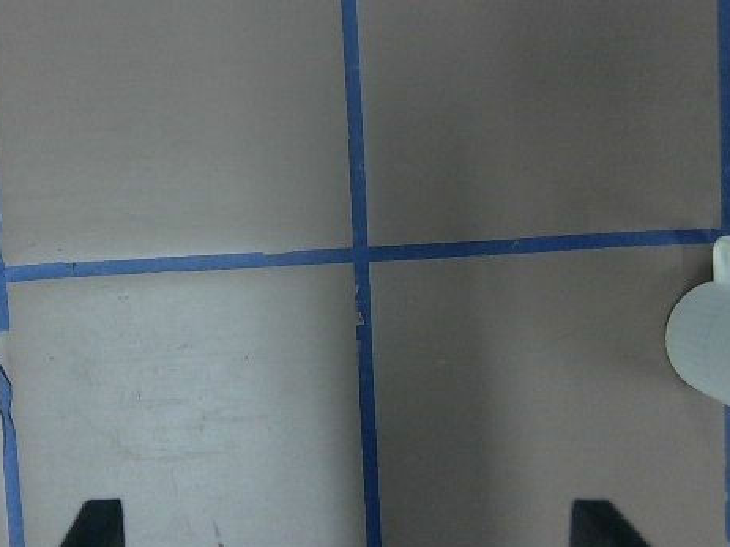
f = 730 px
<question>Along the viewing direction, how far away is the cup at (724, 330)?</question>
<answer>About 411 millimeters.</answer>
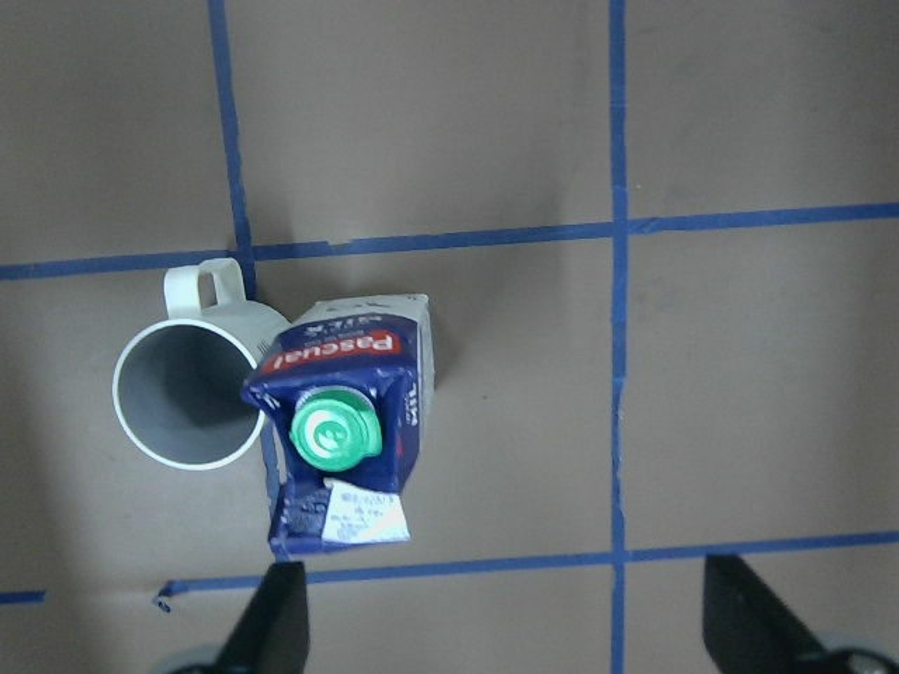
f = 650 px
<question>Along the viewing direction, how far away is the cup at (183, 371)?</question>
<answer>About 412 millimeters.</answer>
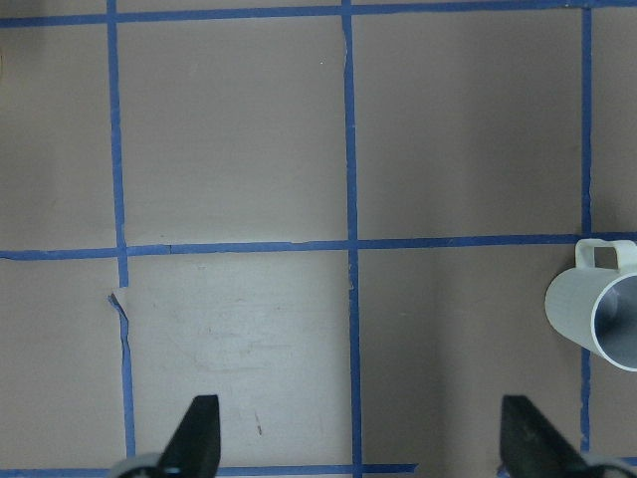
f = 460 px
<question>Along the viewing direction, how far away is the cup at (591, 301)?</question>
<answer>About 390 millimeters.</answer>
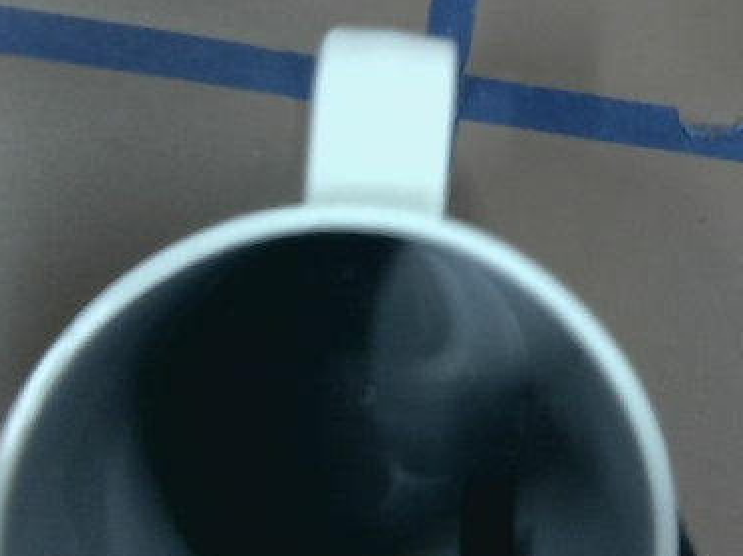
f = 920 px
<question>Along the viewing direction, how far away is the cup at (261, 427)?</question>
<answer>About 197 millimeters.</answer>
